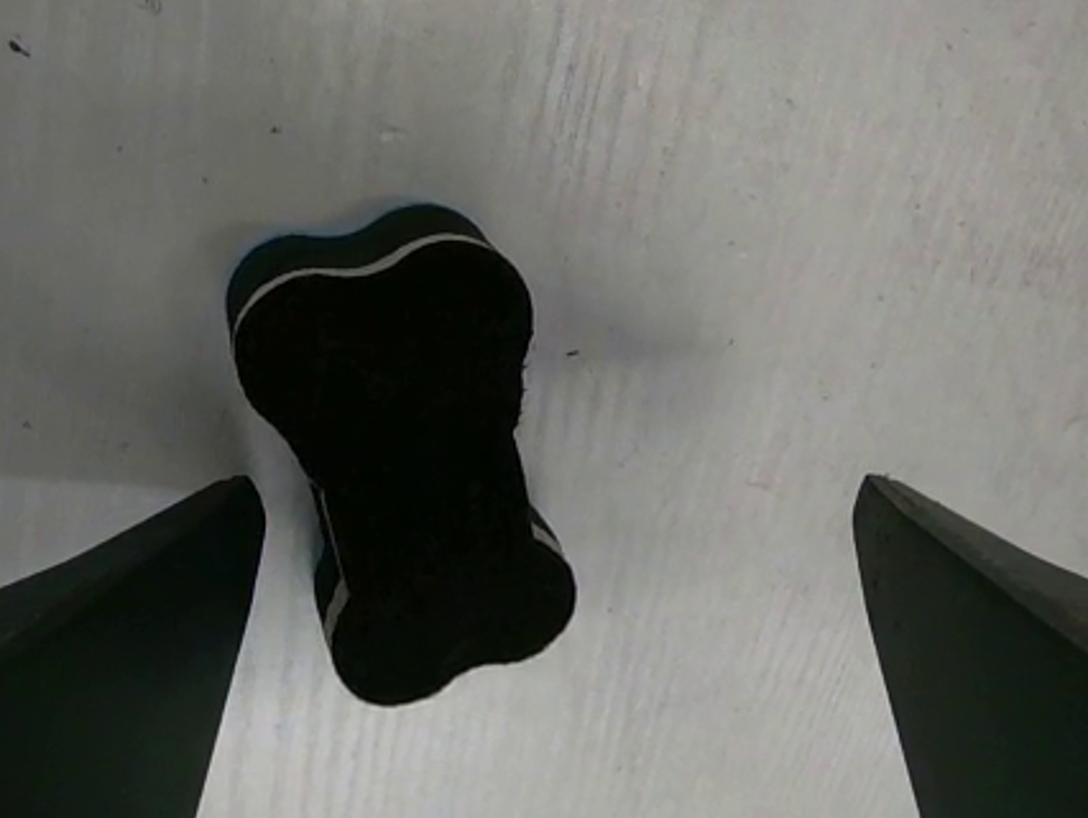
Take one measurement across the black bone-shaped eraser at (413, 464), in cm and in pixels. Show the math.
True size ~ 6.9 cm
Edges: (358, 228), (463, 673)
Size in the image = sqrt((463 - 358)**2 + (673 - 228)**2) = 457 px
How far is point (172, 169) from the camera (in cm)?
13.1
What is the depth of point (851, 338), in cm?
17.9
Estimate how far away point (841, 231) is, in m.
0.170
